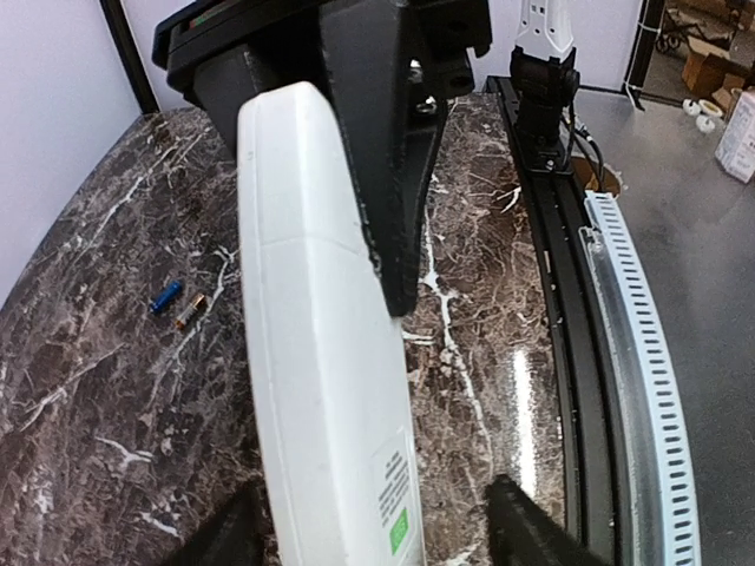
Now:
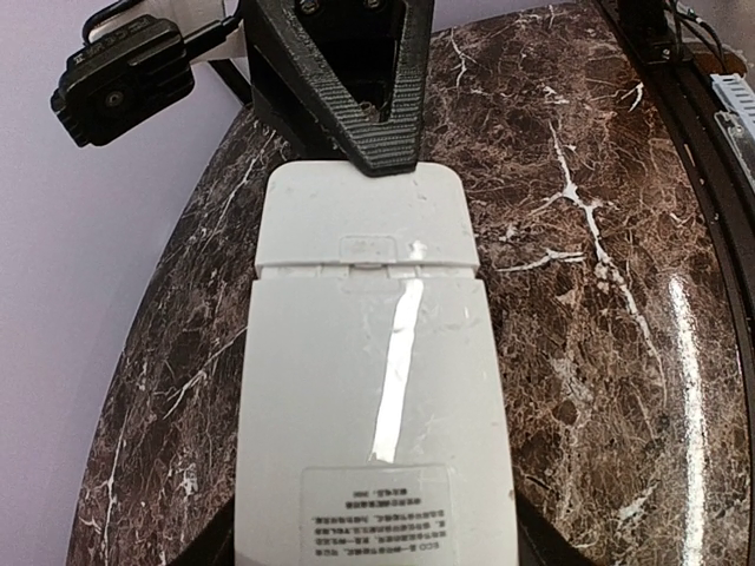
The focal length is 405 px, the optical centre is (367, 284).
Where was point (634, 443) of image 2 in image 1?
[460, 507]
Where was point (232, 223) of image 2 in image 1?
[109, 240]
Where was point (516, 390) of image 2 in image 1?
hidden
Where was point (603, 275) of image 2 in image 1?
[447, 360]
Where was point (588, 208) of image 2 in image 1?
[444, 297]
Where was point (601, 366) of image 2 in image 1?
[435, 439]
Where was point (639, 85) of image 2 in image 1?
[517, 189]
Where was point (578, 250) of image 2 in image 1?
[428, 334]
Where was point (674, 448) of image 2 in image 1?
hidden
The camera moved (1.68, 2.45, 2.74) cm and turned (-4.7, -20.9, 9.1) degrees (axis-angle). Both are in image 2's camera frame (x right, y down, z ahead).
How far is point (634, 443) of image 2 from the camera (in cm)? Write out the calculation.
In image 1: (460, 507)
Lens distortion: too large to triangulate
Depth by eye: about 20.0 cm
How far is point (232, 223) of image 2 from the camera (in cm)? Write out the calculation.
In image 1: (109, 240)
Lens distortion: too large to triangulate
Depth by eye: about 54.1 cm
